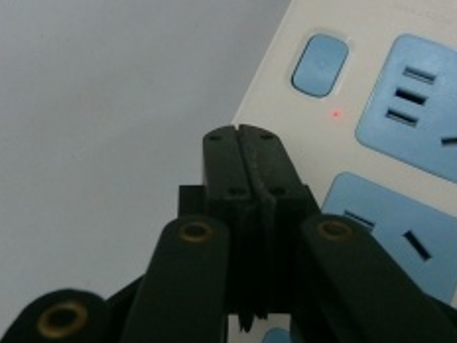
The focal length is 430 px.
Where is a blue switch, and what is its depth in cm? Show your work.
Position in the image: (324, 56)
Opposite edges: (305, 93), (333, 38)
Size in the image = √((333 - 305)² + (93 - 38)²) = 62 px
Physical size ≈ 1.8 cm
Distance = focal length × physical size / size in the image = 430 × 1.8 / 62 = 12.5 cm
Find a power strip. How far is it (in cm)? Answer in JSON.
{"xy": [400, 87], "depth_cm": 11.3}
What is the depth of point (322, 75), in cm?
11.9
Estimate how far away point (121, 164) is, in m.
0.154
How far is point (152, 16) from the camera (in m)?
0.169
